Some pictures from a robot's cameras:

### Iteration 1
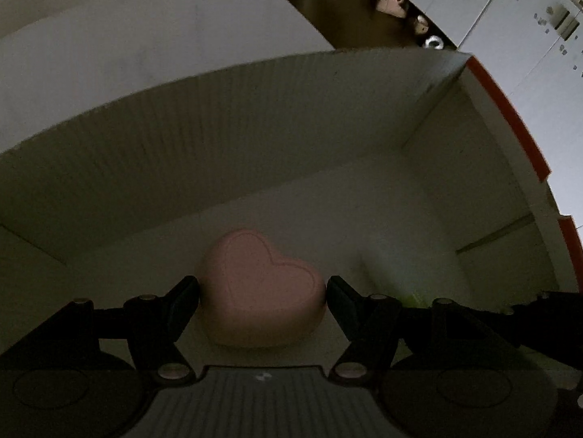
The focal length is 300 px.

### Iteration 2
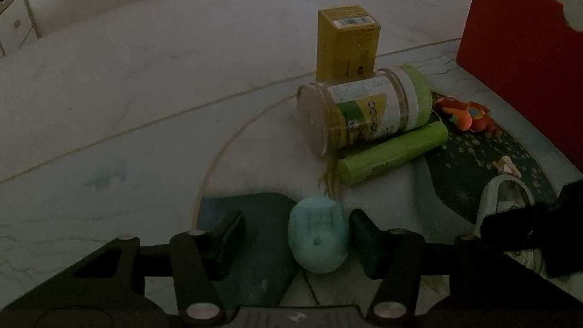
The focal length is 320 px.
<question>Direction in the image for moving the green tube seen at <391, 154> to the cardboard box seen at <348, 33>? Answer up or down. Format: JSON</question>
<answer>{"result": "up"}</answer>
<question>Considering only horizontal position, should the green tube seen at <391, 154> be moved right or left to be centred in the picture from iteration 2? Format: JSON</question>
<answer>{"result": "left"}</answer>
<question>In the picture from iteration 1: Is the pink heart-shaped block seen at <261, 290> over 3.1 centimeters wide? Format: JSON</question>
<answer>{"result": true}</answer>
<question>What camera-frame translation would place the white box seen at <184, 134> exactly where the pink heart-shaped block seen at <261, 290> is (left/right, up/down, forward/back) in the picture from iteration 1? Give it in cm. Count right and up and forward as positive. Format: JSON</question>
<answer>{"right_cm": 3.2, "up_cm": -7.0, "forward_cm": 1.7}</answer>
